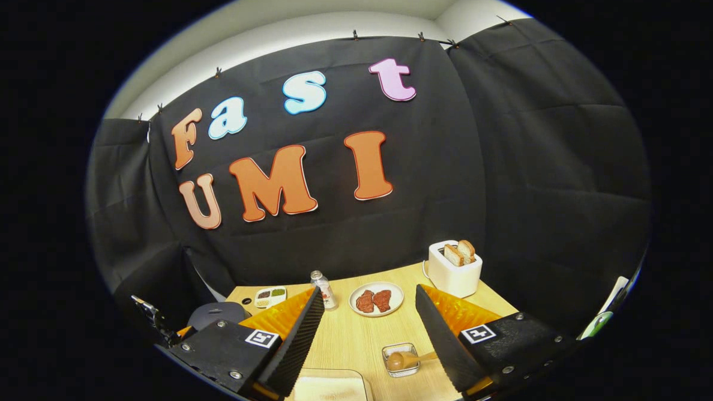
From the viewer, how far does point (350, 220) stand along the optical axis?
0.813 metres

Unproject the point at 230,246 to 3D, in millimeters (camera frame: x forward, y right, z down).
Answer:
(792, -635, 256)

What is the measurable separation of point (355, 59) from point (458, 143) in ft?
2.125

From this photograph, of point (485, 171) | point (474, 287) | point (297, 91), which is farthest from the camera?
point (485, 171)

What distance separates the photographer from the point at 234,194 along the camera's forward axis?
0.736 meters

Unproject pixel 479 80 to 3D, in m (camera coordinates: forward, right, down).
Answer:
(0.586, 0.563, -0.643)

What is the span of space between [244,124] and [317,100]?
13.16 inches

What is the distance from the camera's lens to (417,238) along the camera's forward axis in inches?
33.54

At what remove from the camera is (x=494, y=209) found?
0.731 meters

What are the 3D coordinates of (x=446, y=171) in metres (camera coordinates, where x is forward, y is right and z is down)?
(0.783, 0.397, -0.146)

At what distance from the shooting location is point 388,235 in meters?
0.838

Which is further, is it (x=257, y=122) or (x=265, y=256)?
(x=265, y=256)

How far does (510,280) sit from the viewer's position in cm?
62.5

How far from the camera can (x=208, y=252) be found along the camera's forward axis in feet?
2.770

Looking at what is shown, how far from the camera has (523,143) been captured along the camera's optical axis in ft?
1.666

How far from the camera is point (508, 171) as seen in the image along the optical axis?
621 mm

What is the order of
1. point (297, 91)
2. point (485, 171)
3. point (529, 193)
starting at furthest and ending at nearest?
1. point (485, 171)
2. point (297, 91)
3. point (529, 193)

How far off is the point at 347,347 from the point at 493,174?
0.949 metres

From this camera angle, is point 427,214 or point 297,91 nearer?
point 297,91

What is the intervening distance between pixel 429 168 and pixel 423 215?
0.235 metres

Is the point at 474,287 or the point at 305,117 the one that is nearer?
the point at 474,287

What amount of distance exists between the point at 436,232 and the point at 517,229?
399 mm

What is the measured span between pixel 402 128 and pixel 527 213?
0.664 meters
